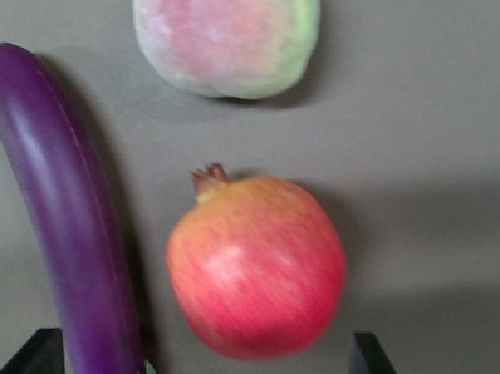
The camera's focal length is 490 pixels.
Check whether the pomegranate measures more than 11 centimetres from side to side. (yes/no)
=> No
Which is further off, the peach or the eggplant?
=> The eggplant
